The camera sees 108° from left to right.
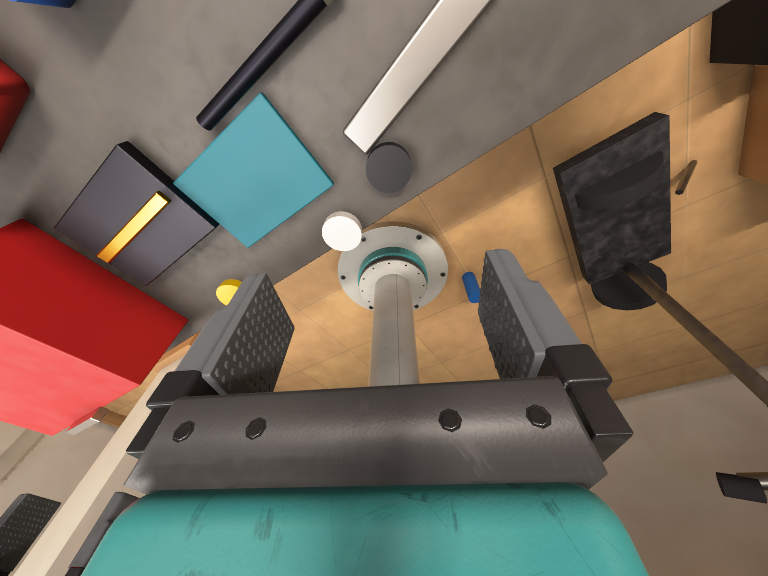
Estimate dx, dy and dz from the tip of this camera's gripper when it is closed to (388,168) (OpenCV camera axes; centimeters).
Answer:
(0.8, -13.6, 17.8)

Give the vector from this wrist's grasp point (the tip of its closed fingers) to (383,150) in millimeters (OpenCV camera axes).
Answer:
(2, -150, 166)

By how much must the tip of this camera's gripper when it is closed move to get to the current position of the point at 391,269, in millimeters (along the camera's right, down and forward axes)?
(36, -84, 1085)

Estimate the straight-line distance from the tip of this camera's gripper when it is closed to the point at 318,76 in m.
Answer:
0.26

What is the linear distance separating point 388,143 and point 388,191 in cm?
5.0

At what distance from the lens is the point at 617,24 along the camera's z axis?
0.789 feet

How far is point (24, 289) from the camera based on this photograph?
0.34m

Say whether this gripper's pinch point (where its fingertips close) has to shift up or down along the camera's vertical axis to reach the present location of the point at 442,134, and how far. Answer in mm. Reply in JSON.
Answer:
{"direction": "up", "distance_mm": 169}

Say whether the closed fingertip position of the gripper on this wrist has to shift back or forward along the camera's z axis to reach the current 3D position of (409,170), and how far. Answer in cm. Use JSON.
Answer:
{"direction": "forward", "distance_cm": 17.9}

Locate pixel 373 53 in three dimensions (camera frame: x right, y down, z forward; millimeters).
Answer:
(-10, -217, 256)

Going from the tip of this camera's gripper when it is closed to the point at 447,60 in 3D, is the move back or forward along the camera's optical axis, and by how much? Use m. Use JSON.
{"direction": "forward", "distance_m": 0.127}

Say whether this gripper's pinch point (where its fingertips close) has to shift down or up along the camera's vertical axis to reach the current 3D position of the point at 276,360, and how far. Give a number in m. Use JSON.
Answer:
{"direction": "down", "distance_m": 0.030}

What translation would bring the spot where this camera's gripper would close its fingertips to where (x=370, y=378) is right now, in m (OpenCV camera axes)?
(-0.041, 0.290, 0.762)

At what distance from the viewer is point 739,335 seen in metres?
1.67

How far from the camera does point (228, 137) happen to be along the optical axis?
29.6 centimetres

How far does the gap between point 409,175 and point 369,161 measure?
0.05 metres

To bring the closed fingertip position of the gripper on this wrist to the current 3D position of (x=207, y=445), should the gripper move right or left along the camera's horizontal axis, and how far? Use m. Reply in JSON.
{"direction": "left", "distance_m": 0.036}

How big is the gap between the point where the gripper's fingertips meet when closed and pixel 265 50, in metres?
0.26

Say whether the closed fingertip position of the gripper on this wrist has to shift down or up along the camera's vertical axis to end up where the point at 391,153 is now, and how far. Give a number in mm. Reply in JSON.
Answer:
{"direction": "up", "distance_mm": 148}

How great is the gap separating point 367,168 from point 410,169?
48 mm
